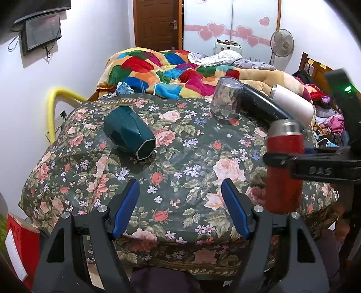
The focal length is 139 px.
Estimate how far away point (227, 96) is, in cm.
27.0
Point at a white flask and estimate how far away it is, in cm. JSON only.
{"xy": [293, 106], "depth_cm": 25.7}
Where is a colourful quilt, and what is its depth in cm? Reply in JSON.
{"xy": [171, 72], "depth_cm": 74.7}
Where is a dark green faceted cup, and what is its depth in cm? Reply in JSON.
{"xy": [130, 137], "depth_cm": 20.4}
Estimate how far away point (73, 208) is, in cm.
21.6
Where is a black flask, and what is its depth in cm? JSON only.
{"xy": [261, 106], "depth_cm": 27.1}
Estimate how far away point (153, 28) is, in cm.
188.2
